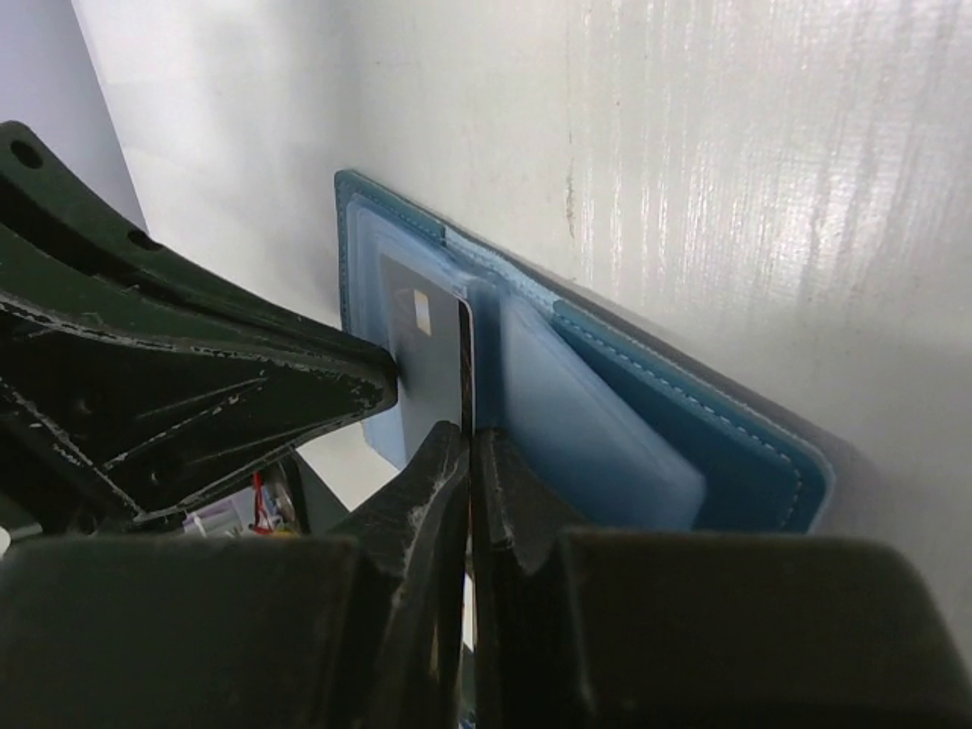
The distance from the camera to the card holder at (626, 426) is 4.6 in.
Distance from the fingertips to the dark grey credit card: 1.3 in.
To bring the tool in line with the card holder at (626, 426), nudge it right.
